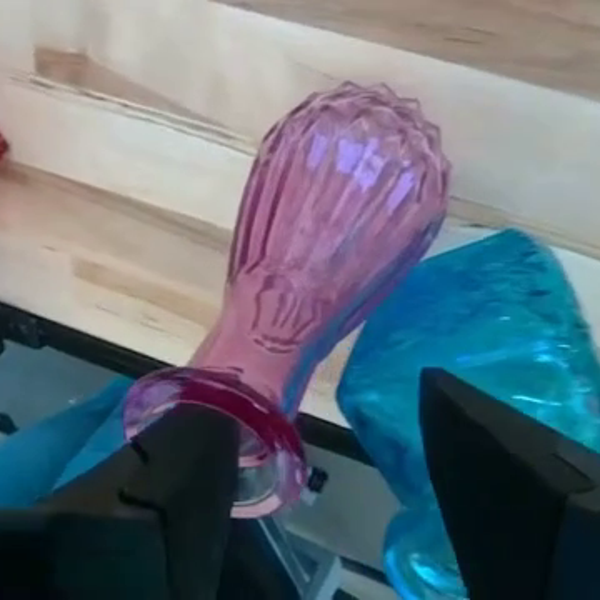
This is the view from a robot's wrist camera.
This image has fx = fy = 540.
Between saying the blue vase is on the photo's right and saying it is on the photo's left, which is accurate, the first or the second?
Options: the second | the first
the first
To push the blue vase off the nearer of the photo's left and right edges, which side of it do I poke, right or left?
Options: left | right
left
